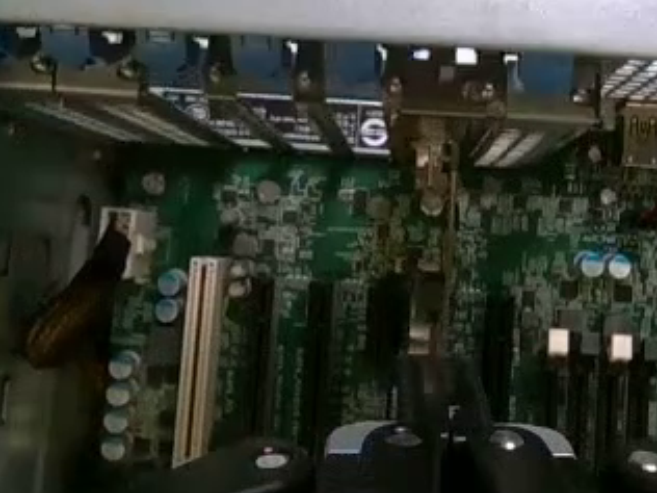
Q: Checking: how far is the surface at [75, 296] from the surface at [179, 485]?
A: They're about 13.7 centimetres apart.
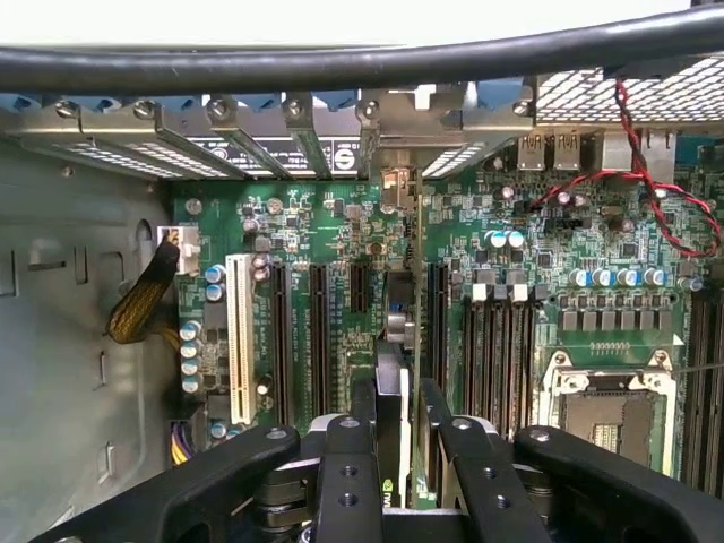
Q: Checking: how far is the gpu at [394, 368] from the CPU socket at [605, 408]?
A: They're about 15.8 centimetres apart.
